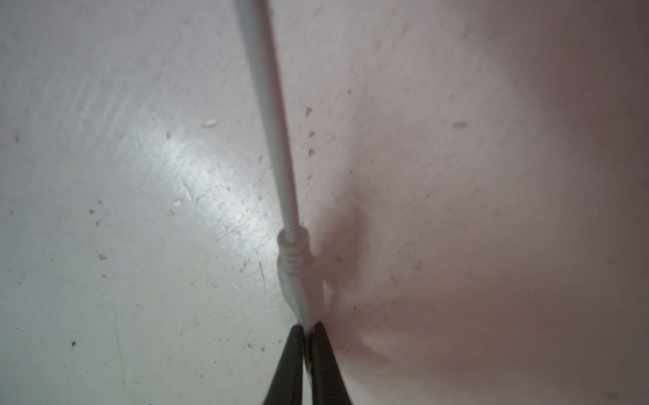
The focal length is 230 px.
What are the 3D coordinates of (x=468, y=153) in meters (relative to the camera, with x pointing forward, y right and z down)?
(0.071, 0.041, -0.013)

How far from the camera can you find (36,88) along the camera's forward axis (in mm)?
79

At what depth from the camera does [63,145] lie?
0.275 ft

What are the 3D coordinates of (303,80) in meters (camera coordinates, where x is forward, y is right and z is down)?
(0.070, -0.007, -0.034)

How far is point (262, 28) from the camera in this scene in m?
0.066

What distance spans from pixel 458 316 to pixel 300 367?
5.8 cm

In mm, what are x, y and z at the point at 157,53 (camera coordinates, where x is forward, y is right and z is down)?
(71, -54, -45)

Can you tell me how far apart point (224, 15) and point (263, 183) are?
1.88 inches

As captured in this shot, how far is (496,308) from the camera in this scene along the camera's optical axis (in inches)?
3.32

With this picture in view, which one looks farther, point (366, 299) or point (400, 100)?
point (366, 299)

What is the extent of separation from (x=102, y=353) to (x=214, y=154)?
5.04 inches

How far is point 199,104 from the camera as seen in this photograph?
75 mm

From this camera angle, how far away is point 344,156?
75mm

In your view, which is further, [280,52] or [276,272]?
[276,272]

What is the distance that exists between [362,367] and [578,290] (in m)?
0.077

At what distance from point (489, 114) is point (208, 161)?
0.287ft

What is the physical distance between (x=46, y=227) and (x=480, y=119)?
17.4 cm

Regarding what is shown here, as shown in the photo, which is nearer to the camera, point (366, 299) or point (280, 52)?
point (280, 52)

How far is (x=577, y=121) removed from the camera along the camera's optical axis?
0.218ft

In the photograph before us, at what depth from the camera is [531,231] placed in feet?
0.248

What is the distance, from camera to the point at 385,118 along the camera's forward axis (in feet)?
0.231
